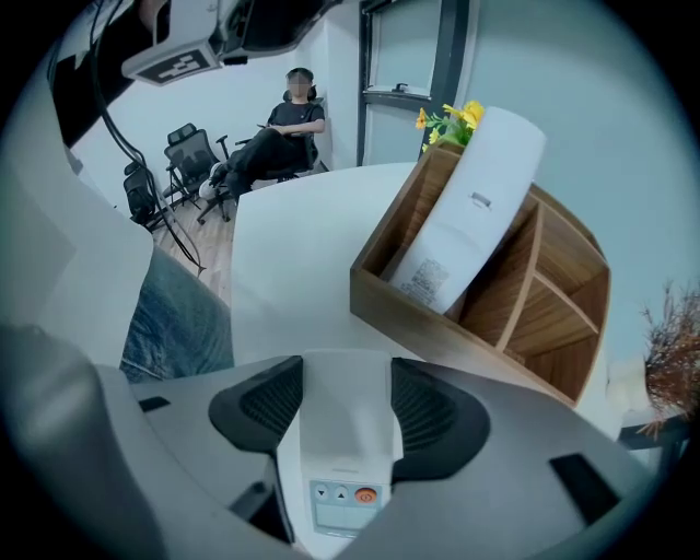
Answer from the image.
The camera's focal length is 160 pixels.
Distance of pixel (438,269) from camera < 0.2 meters?
Answer:
Yes.
Which is at less depth: pixel (209,220) or pixel (446,307)? Reply in plain English.
Answer:
When pixel (209,220) and pixel (446,307) are compared by distance to the camera, the closer is pixel (446,307).
What's the distance to pixel (406,171) from the camera position? Reply in plain English.
Answer:
Pixel (406,171) is at a depth of 0.314 meters.
Compute the depth difference, pixel (304,158) minus pixel (294,399). Reply in plain English.
Answer:
Along the optical axis, pixel (304,158) is offset behind pixel (294,399) by 1.038 meters.
Depth estimate for pixel (282,427), please. Reply in plain English.
Answer:
The estimated depth of pixel (282,427) from the camera is 0.066 meters.
Length of the straight line joining pixel (209,220) and pixel (446,307)? Reply in plain English.
Answer:
Pixel (446,307) lies at a distance from pixel (209,220) of about 2.238 meters.
how far is it pixel (438,269) to pixel (304,158)
Reply in plain English.
Answer:
A string stretched from pixel (438,269) to pixel (304,158) would measure 1.449 meters.
